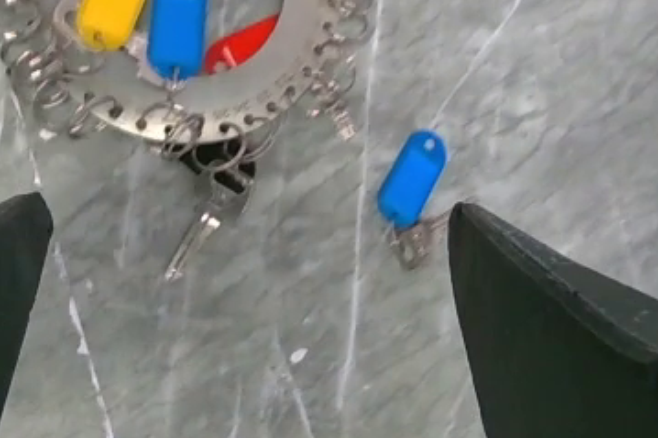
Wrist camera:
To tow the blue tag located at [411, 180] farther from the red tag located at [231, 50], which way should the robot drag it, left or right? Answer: right
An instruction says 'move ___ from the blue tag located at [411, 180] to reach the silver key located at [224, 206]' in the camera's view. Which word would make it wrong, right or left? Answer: right
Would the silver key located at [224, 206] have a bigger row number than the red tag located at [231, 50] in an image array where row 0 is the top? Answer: yes
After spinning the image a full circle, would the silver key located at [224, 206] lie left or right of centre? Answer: left
